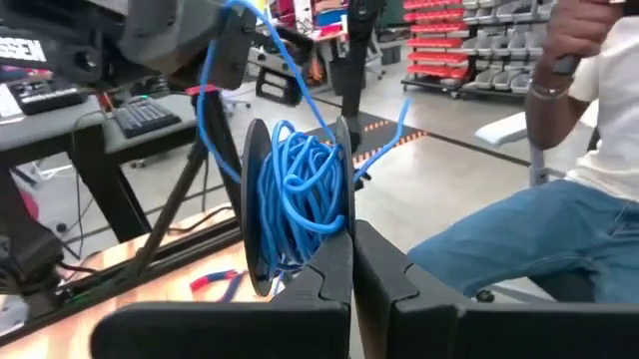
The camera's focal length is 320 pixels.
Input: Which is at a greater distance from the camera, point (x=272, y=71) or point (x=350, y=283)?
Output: Point (x=272, y=71).
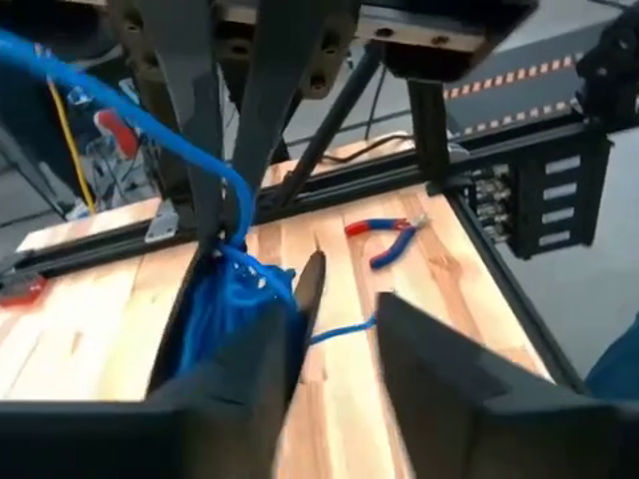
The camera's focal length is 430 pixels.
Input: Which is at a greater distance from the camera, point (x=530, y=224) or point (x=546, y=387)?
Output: Point (x=530, y=224).
